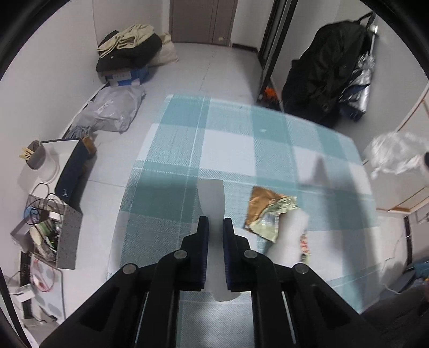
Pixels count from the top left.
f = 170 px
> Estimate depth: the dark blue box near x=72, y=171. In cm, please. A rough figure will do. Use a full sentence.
Seen from the camera, the dark blue box near x=72, y=171 lies at a depth of 44 cm.
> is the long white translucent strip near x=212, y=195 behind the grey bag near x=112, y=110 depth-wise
No
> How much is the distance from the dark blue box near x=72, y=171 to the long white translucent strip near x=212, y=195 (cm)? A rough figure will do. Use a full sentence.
Between the dark blue box near x=72, y=171 and the long white translucent strip near x=212, y=195, the distance is 61 cm.
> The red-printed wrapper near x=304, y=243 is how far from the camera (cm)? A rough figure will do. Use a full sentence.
The camera sees the red-printed wrapper near x=304, y=243 at a depth of 17 cm.
